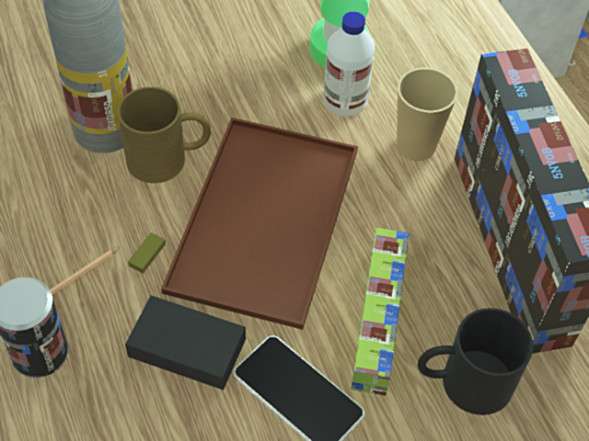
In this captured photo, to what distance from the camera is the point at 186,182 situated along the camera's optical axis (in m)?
1.334

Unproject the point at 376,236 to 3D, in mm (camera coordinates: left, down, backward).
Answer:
(-100, 20, -1235)

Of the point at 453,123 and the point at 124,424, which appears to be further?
the point at 453,123

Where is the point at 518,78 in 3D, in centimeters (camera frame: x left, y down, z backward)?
(-26.2, -16.6, -118.2)

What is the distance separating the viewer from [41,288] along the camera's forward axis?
1.094 meters

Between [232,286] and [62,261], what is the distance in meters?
0.215

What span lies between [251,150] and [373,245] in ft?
0.724

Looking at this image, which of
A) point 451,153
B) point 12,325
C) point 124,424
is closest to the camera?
point 12,325

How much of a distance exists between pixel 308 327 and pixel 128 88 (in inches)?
15.21

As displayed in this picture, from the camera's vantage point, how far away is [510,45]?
1.497 m

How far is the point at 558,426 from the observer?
3.779 ft

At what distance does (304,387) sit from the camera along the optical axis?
3.810ft

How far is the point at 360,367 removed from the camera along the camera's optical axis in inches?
44.61

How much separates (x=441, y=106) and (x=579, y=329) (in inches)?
13.81

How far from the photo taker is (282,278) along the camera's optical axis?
1250mm

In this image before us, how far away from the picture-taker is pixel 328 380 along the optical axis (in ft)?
3.828

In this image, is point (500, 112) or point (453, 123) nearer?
point (500, 112)
